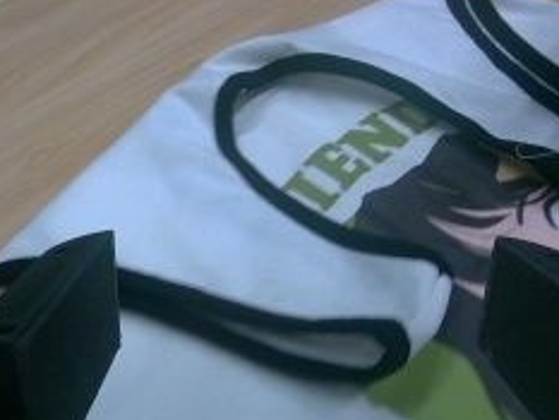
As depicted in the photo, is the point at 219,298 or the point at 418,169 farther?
the point at 418,169

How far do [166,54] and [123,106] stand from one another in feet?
0.165

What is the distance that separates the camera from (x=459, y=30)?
289 mm

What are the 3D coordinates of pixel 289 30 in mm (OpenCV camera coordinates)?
(5, -105, 308)

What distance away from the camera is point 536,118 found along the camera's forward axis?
0.789 feet

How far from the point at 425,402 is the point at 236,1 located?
10.67 inches

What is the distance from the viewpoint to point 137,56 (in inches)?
11.78

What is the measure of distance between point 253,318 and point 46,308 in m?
0.108

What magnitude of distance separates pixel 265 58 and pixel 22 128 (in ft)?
0.427

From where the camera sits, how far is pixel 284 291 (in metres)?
0.185

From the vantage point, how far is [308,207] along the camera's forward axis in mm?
207

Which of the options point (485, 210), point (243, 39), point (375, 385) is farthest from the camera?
point (243, 39)

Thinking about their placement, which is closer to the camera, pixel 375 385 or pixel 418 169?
pixel 375 385

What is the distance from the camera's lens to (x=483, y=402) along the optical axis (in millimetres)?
157

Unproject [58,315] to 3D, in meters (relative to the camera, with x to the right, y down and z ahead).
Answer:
(-0.032, 0.015, 0.072)

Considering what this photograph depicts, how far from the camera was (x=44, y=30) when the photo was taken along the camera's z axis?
0.328 meters

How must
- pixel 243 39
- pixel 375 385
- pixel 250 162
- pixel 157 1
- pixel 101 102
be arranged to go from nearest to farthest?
pixel 375 385 → pixel 250 162 → pixel 101 102 → pixel 243 39 → pixel 157 1

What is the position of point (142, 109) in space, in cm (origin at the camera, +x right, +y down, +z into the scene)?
(-7.1, -5.2, 26.7)

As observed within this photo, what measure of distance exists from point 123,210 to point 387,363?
0.121 m

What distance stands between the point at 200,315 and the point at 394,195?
0.092 m

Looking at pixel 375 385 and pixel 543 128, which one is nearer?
pixel 375 385

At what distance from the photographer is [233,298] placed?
0.183m

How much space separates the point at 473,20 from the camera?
11.33 inches
